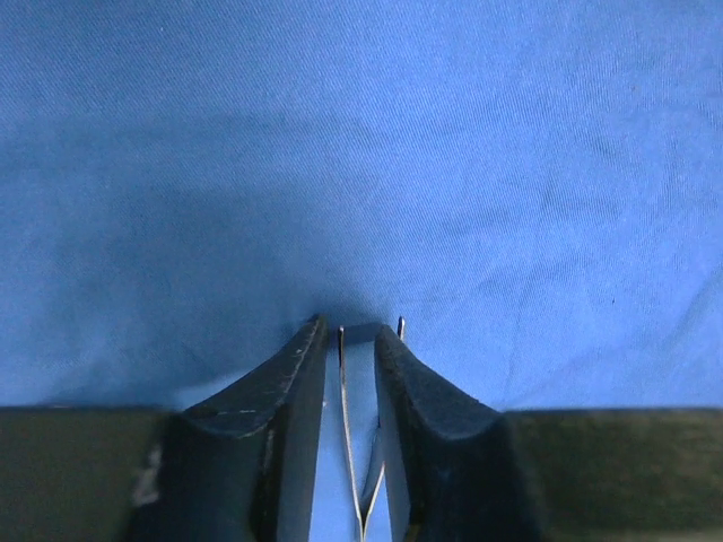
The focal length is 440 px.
pixel column 99, row 285 depth from viewpoint (centimeters) = 12.2
more distant: pixel column 702, row 241 or pixel column 83, row 77 = pixel column 702, row 241
pixel column 455, row 59 depth value (centimeters) = 11.1
d(pixel column 455, row 59, pixel column 83, row 77) (centimeters) = 8.8
dist pixel column 205, row 64 to pixel column 702, row 241 (centimeters) = 17.3
pixel column 72, row 364 camera depth (centimeters) = 13.3
dist pixel column 514, row 128 to pixel column 99, row 285 (centimeters) = 12.4
